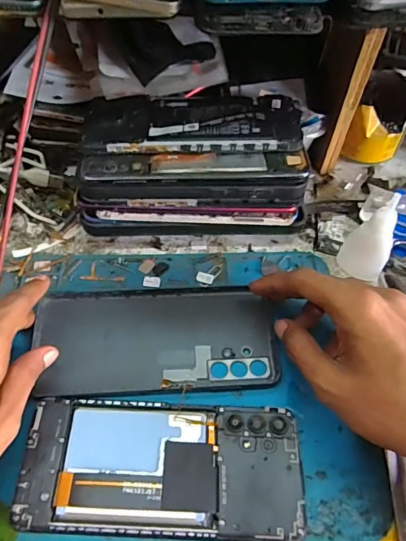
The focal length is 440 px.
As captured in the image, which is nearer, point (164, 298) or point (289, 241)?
point (164, 298)

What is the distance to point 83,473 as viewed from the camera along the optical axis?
9.45 inches

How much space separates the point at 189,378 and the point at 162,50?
26.0cm

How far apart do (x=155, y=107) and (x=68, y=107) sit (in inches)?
3.02

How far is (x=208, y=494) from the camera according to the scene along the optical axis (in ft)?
0.777

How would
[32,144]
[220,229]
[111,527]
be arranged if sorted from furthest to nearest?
[32,144]
[220,229]
[111,527]

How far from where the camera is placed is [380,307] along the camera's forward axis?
22.8cm

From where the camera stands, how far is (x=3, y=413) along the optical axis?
0.222 meters

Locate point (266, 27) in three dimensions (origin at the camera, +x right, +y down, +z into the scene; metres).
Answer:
(0.036, -0.138, 0.256)

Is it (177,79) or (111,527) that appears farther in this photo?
(177,79)

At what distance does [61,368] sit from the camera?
0.280 metres

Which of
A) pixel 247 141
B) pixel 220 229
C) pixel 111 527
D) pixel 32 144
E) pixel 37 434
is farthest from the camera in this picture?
pixel 32 144

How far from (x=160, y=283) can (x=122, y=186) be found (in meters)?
0.076

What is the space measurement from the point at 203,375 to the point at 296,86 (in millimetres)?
251

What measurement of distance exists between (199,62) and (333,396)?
0.286m

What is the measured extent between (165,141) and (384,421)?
0.721 feet

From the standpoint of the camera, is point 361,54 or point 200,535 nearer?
point 200,535

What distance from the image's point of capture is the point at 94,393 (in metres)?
0.271

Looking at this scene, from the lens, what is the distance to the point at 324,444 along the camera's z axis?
0.868ft

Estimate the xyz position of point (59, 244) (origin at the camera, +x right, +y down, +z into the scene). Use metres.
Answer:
(-0.115, -0.021, 0.348)

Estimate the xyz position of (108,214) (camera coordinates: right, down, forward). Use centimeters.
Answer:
(-7.0, -4.1, 32.2)

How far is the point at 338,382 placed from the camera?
0.236 m

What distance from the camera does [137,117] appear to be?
32.4cm
